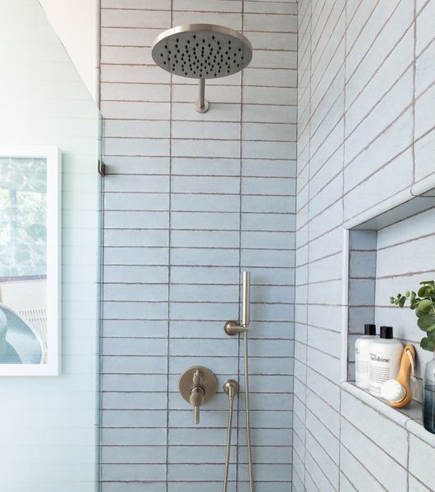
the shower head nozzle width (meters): 0.27
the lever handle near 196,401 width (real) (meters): 0.05
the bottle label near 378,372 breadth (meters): 0.07
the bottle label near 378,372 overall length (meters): 0.10
